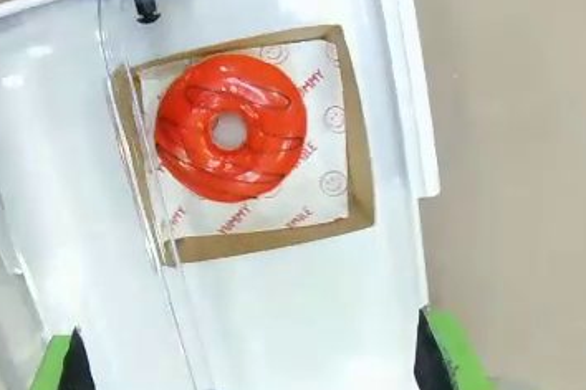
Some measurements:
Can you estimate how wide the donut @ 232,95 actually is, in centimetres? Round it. 9 centimetres wide.
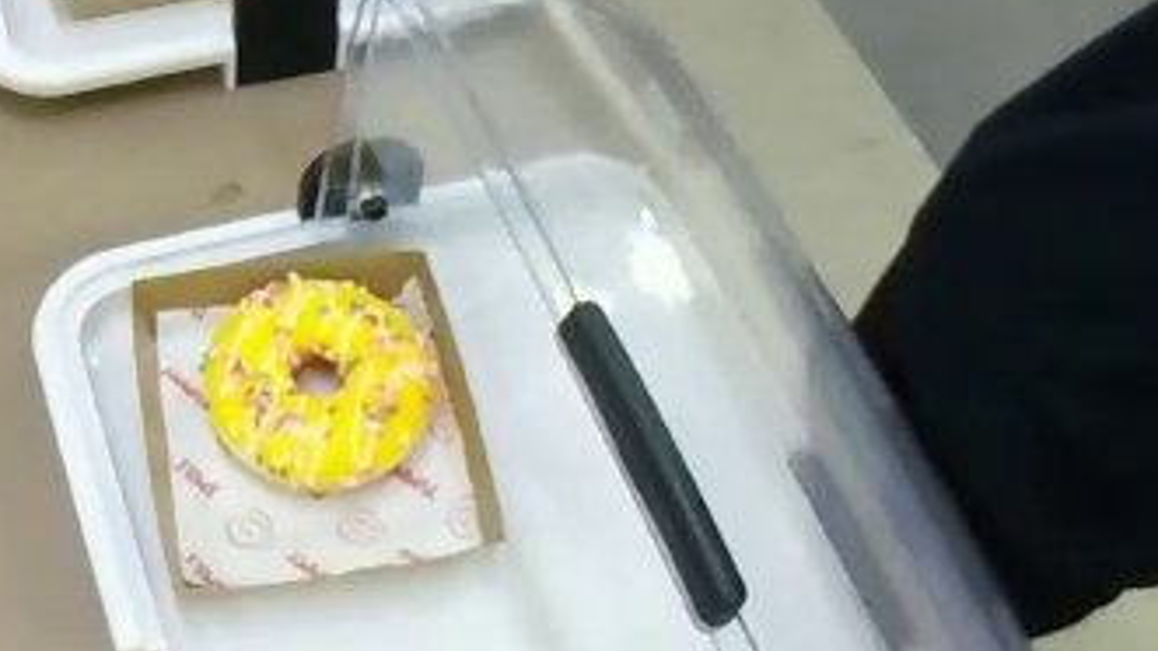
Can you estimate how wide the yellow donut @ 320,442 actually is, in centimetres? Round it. 9 centimetres wide.
